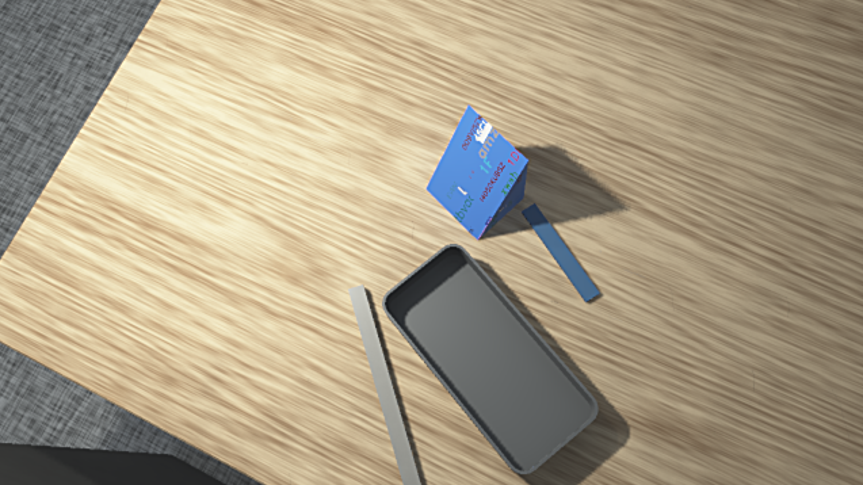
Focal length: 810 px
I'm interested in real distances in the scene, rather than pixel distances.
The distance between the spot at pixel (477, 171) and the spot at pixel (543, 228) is 10 cm.
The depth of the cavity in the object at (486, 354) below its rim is 3 cm.
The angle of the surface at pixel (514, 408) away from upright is 90°.
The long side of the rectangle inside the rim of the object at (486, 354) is 22 cm.
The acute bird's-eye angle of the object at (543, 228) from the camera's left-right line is 58°.
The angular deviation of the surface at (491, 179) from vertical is 32°.
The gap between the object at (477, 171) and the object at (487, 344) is 2 cm.
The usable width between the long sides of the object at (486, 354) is 10 cm.
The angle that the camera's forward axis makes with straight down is 17°.
